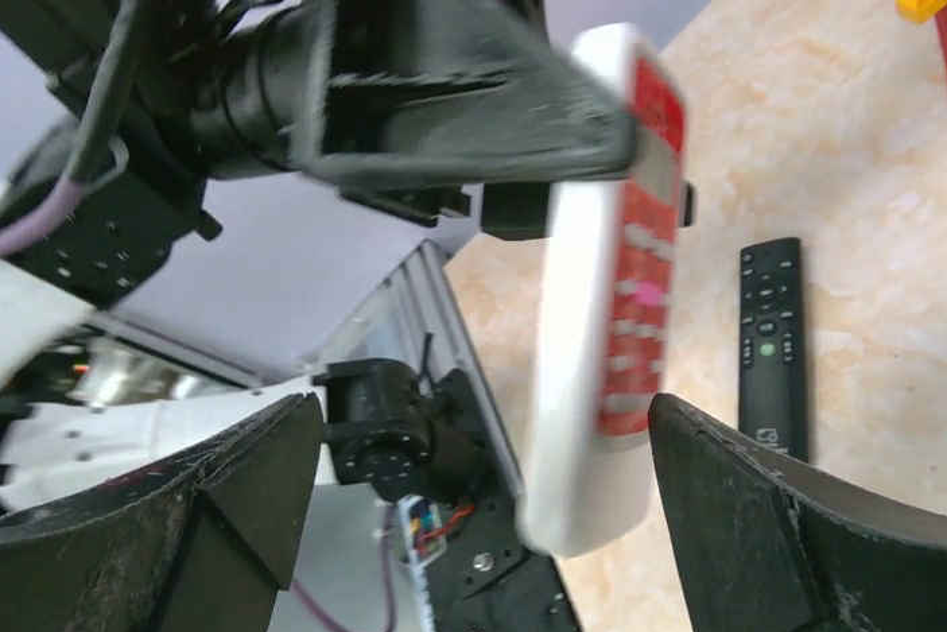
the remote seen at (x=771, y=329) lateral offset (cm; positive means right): +17.5
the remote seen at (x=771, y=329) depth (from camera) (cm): 36.1
